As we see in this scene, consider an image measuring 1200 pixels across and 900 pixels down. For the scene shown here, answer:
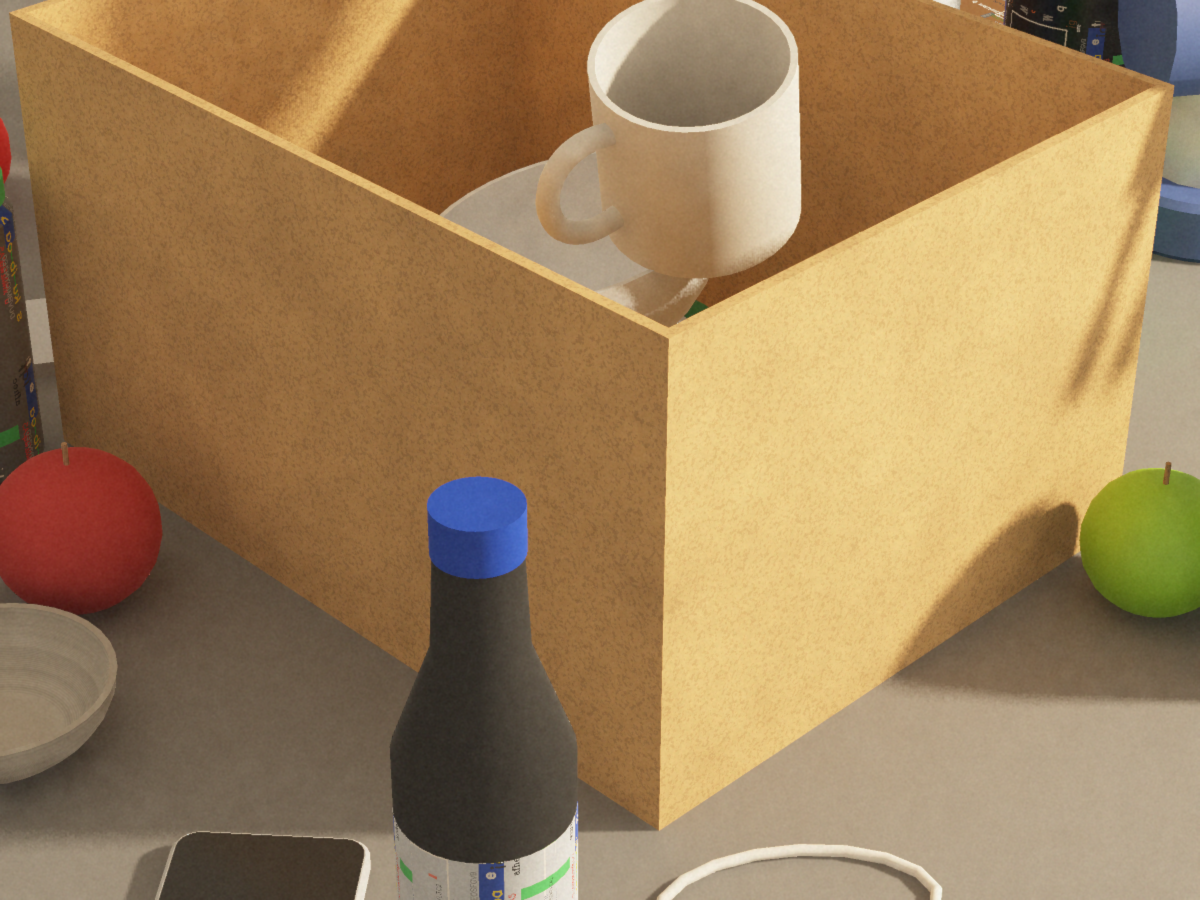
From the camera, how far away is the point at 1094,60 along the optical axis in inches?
42.28

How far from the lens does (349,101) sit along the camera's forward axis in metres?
1.27

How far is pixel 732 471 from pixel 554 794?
176mm

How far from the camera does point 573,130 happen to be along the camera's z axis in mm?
1332

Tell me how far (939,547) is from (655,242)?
0.17 metres

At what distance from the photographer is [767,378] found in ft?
3.04

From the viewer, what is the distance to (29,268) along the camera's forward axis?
1378 millimetres

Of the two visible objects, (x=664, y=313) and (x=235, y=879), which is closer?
(x=235, y=879)

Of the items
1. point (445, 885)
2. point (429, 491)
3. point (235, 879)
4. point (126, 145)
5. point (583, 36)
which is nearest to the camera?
point (445, 885)

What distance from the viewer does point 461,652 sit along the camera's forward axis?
0.78m

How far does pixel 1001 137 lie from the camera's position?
1.12 meters

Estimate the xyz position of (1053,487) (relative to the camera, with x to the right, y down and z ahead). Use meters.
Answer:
(0.198, 0.016, 1.113)

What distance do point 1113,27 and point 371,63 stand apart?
1.423 ft

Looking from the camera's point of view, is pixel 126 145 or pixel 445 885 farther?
pixel 126 145

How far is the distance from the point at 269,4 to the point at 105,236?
15.6 cm

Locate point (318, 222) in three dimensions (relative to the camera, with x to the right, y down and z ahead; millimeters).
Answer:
(-110, -89, 1002)

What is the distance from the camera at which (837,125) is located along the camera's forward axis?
3.914ft
